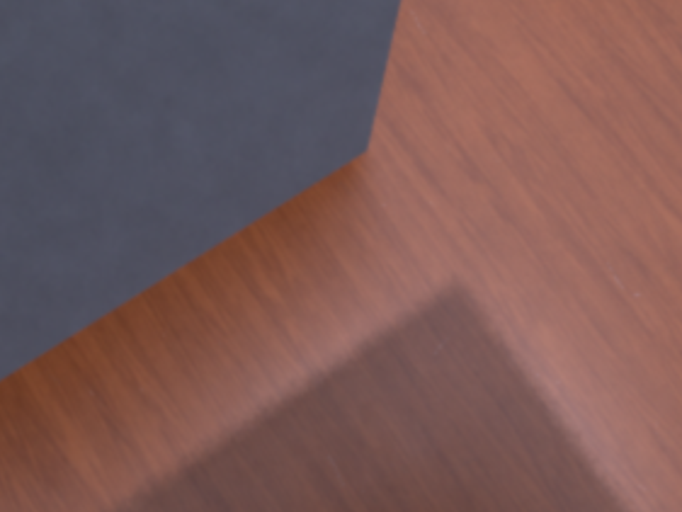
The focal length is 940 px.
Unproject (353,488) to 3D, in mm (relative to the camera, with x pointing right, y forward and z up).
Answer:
(12, 971, -240)

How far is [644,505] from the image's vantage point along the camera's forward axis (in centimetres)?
98.4

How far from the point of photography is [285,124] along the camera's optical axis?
2.779ft

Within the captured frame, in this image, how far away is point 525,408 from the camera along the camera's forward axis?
39.53 inches

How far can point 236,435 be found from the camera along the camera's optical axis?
38.53 inches

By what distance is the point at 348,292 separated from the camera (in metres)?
1.028

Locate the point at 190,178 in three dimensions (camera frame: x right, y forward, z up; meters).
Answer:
(-0.131, 0.819, 0.068)

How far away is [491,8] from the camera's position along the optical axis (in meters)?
1.134

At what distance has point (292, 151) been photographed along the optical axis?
3.021 ft

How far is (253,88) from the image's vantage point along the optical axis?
738 millimetres

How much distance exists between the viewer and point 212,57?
25.62 inches
